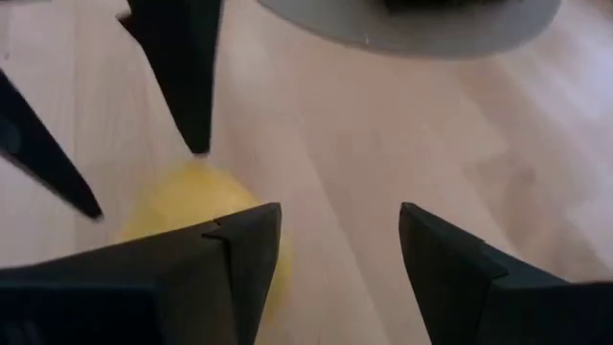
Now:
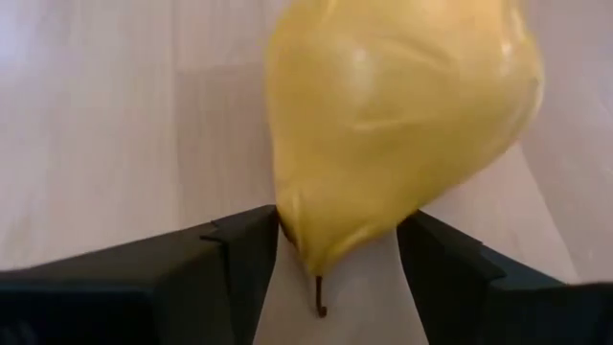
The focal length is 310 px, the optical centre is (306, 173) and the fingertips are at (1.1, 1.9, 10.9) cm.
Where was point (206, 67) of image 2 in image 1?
[101, 164]
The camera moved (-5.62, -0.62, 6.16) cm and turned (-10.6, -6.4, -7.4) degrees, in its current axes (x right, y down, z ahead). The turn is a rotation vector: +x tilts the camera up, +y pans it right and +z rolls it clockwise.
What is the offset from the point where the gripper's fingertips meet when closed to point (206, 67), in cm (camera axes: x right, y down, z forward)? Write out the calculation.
Match in image 1: (101, 164)
Lens distortion: small
With the camera's turn undone = (101, 164) rotated by (10.6, 6.4, 7.4) degrees = (149, 85)
Disparity in x = 149 - 206 = -57 px
Pixels from centre = 149 - 306 = -157 px
Depth = (focal length * move right - pixels from centre * move ahead) / disparity = (310 * (-5.62) - (-157) * 6.16) / (-57) = (-1742.2 - (-967.12)) / (-57) = -775.08 / (-57) = 13.6 cm
Right of the camera = (x - centre x) * depth / focal length = (206 - 306) * 13.6 / 310 = -4.4 cm
Down from the camera = (y - centre y) * depth / focal length = (67 - 173) * 13.6 / 310 = -4.7 cm
Offset = (right, down, depth) - fingertips = (-4.4, -4.7, 13.6) - (1.1, 1.9, 10.9) = (-5.5, -6.6, 2.7) cm
Between the fingers? no
